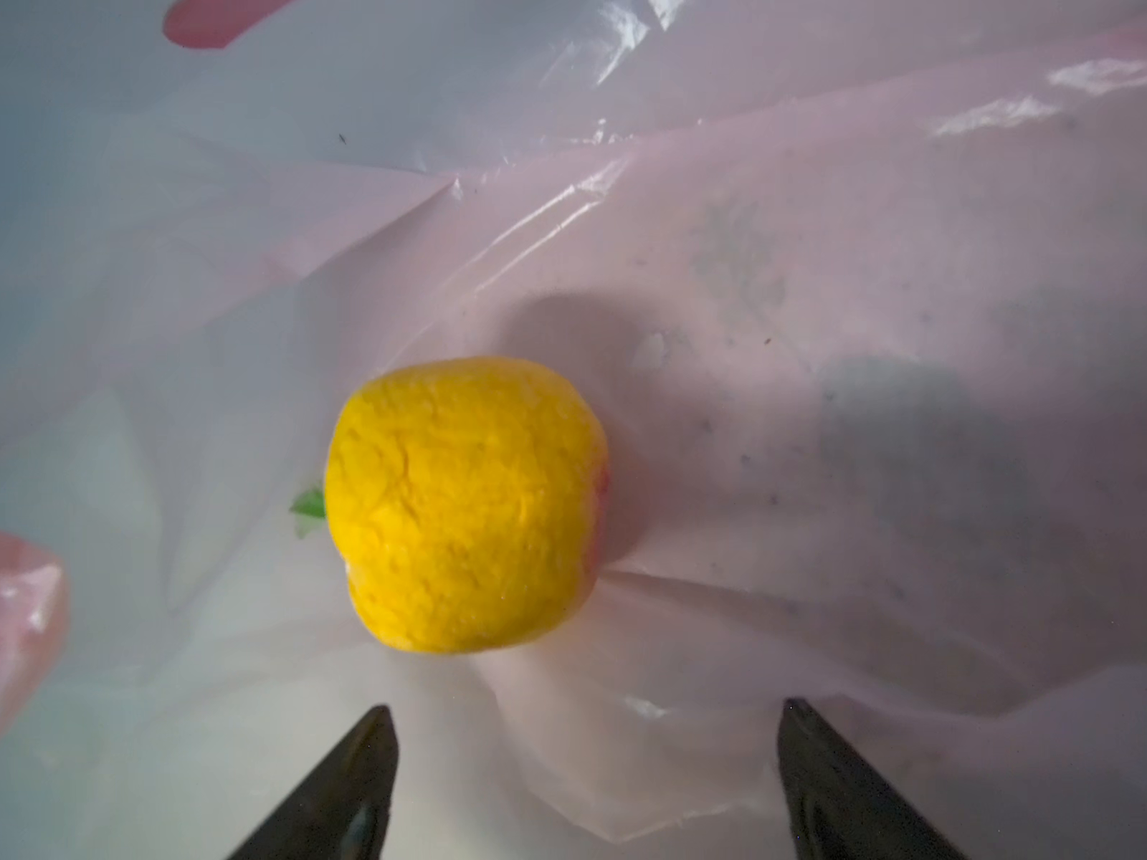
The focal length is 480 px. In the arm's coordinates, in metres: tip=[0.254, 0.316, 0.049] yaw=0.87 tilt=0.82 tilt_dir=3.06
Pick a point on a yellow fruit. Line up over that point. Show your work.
Yellow fruit: pixel (465, 473)
Going straight down, the gripper lands at: (645, 679)
Gap right in the image ≈ -0.011 m
Gap up in the image ≈ 0.046 m
Image right, in the arm's axes = (cos(yaw), sin(yaw)) = (cos(0.87), sin(0.87)) = (0.645, 0.764)
Image up, in the arm's axes = (-sin(yaw), cos(yaw)) = (-0.764, 0.645)
Move = gap right * image right + gap up * image up = -0.011 * (0.645, 0.764) + 0.046 * (-0.764, 0.645) = (-0.042, 0.021) m
Goal = tip + move = (0.254, 0.316) + (-0.042, 0.021) = (0.212, 0.337) m
Distance to move = sqrt((-0.042)^2 + 0.021^2) = 0.047 m
Already lined up (within 0.02 m)? 0.047 >= 0.02, so no
